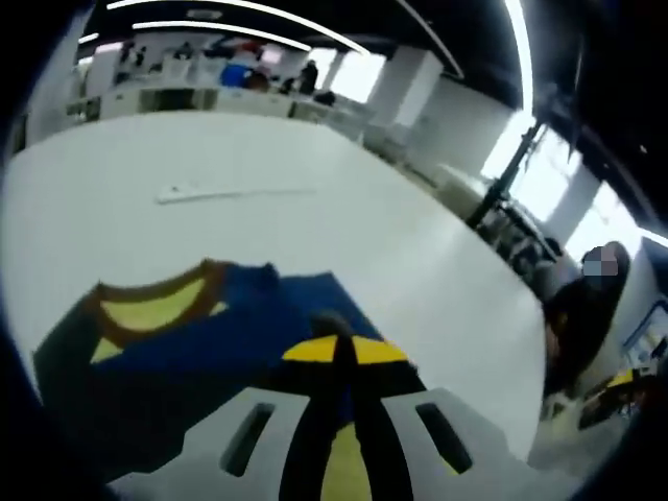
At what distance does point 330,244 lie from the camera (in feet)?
0.936

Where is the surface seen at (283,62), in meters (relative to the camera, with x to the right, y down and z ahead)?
(-1.379, -4.239, 3.721)

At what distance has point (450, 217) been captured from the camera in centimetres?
60.5

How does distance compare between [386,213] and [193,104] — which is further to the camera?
[193,104]

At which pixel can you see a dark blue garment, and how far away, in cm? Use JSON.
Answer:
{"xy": [177, 350], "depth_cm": 11.3}

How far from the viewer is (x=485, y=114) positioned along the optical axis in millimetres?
3189

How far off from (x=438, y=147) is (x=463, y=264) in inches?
177.62

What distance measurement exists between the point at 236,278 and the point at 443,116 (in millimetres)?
4991

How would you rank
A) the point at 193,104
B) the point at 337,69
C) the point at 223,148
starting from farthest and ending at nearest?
the point at 337,69 > the point at 193,104 > the point at 223,148

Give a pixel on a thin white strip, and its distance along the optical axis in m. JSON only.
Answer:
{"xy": [236, 191], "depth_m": 0.294}

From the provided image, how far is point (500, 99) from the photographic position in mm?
2878

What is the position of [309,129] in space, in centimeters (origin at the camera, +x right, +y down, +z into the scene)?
(-12.8, -44.2, 77.1)

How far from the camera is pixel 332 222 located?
1.080 feet

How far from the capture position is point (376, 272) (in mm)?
278

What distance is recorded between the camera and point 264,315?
0.548ft

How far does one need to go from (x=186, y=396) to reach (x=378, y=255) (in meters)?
0.280

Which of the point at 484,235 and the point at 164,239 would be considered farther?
the point at 484,235

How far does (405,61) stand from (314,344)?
4.596 metres

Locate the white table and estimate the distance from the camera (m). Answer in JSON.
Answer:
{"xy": [261, 136], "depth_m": 0.528}

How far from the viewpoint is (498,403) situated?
0.170m
